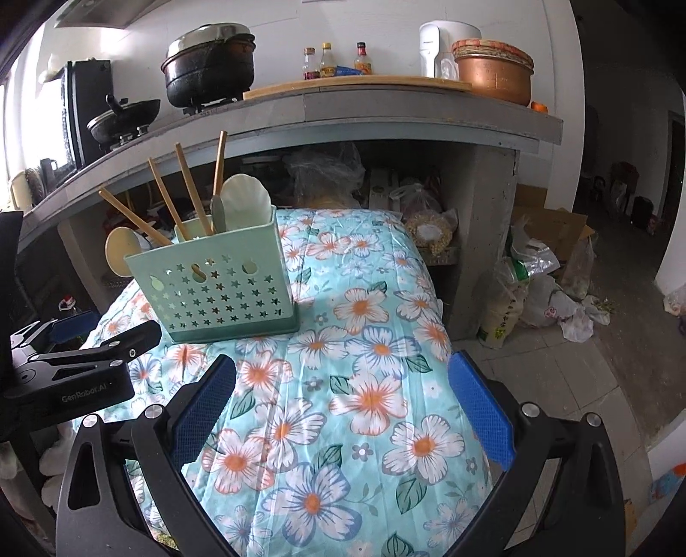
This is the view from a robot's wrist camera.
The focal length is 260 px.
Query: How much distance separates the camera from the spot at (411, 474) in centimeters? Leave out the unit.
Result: 16.8
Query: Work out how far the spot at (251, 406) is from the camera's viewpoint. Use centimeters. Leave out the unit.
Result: 23.2
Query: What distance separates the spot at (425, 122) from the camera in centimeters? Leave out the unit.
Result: 43.0
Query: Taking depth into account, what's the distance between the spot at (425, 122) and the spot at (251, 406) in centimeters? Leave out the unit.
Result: 54.6
